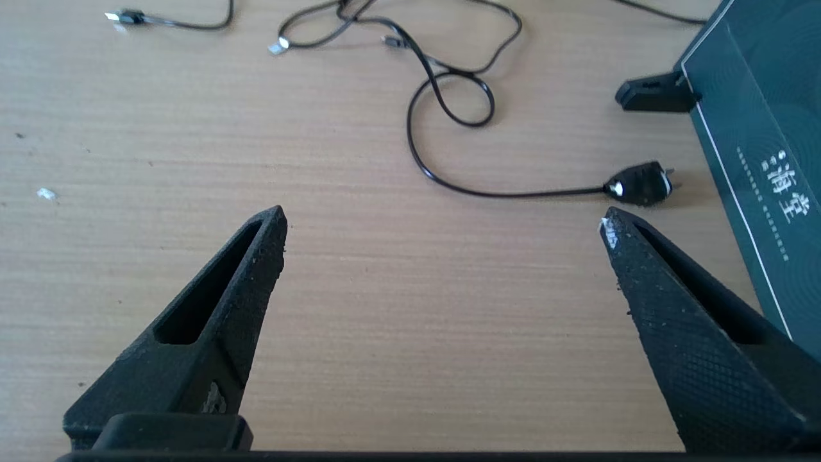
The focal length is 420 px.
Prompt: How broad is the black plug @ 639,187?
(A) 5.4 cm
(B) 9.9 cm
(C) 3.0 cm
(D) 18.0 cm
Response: C

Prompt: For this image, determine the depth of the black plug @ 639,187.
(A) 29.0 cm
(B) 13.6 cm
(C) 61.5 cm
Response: A

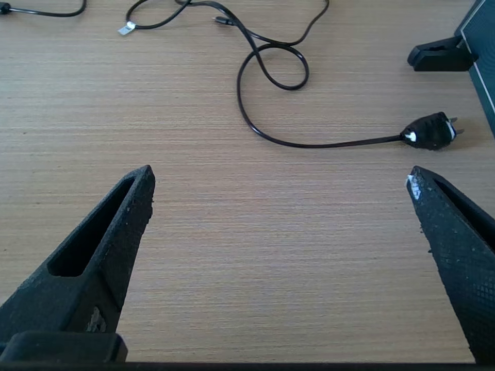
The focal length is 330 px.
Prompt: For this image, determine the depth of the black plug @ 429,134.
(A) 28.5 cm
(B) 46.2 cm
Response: A

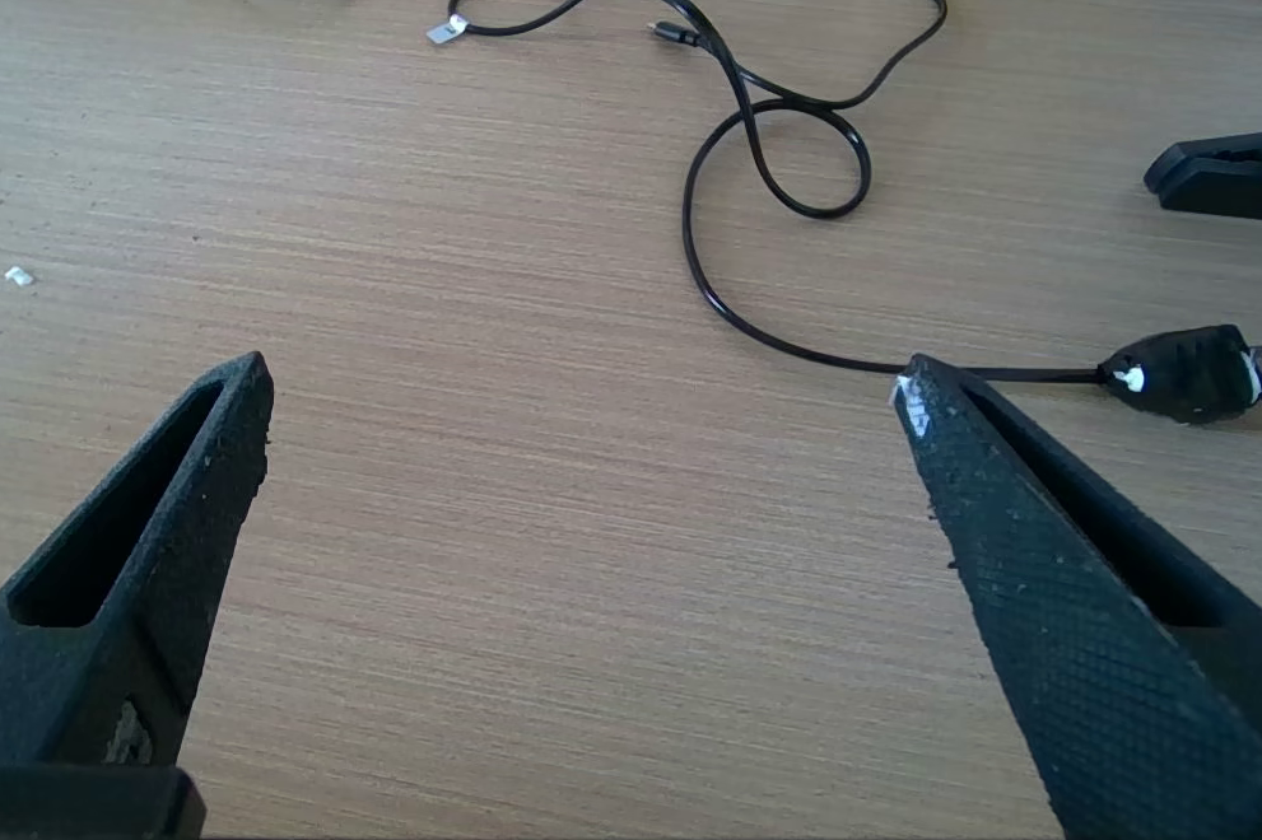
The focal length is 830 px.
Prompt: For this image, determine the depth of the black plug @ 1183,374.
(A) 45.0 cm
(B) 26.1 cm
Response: B

